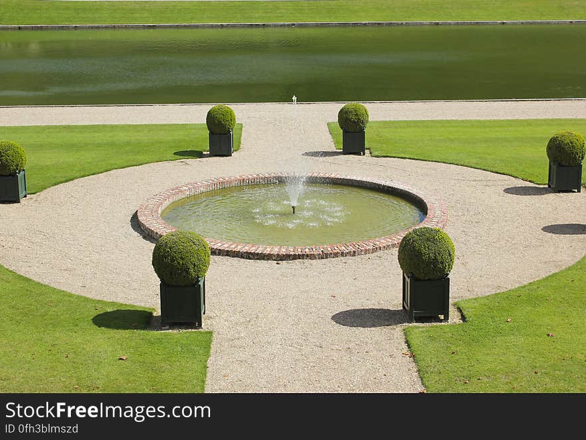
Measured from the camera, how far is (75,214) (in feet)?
62.9

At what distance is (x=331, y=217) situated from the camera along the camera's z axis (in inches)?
747

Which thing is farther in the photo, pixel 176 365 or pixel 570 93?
pixel 570 93

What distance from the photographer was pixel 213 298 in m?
14.1

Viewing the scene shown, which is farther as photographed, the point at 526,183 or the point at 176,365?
the point at 526,183

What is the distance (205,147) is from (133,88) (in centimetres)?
1755

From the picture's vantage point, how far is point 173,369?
449 inches

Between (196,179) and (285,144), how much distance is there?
5296 millimetres

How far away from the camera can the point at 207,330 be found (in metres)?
12.8

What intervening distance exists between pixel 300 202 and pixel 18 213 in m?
6.73

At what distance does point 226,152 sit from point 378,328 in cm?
1328

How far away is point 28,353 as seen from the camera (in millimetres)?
11841

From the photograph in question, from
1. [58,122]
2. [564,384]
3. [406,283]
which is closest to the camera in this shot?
[564,384]

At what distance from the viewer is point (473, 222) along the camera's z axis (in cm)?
1843

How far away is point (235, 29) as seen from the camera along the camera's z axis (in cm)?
7493

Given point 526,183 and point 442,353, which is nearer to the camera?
point 442,353

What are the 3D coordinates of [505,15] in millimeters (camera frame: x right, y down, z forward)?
(20500, -19692, 78829)

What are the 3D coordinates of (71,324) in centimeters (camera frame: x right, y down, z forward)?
(-351, 165, 1291)

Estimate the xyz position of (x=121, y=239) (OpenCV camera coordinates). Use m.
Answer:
(-3.64, 0.41, 17.31)

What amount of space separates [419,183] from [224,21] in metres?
59.1

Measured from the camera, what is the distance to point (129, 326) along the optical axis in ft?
42.3

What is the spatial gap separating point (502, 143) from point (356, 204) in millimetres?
8974

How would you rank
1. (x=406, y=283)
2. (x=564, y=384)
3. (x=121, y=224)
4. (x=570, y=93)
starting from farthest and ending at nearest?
(x=570, y=93)
(x=121, y=224)
(x=406, y=283)
(x=564, y=384)
